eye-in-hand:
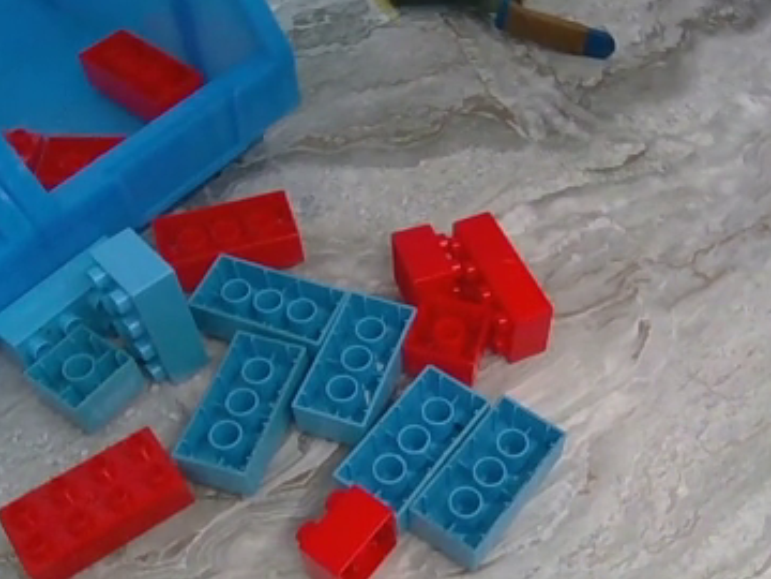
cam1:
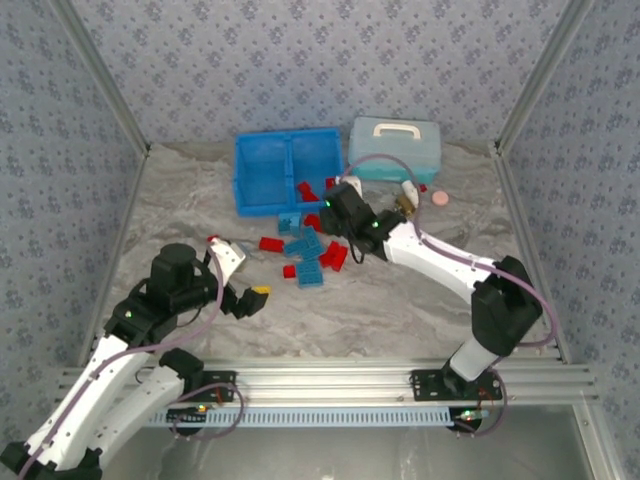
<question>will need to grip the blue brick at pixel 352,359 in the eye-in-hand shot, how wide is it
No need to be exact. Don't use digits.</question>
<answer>four centimetres</answer>
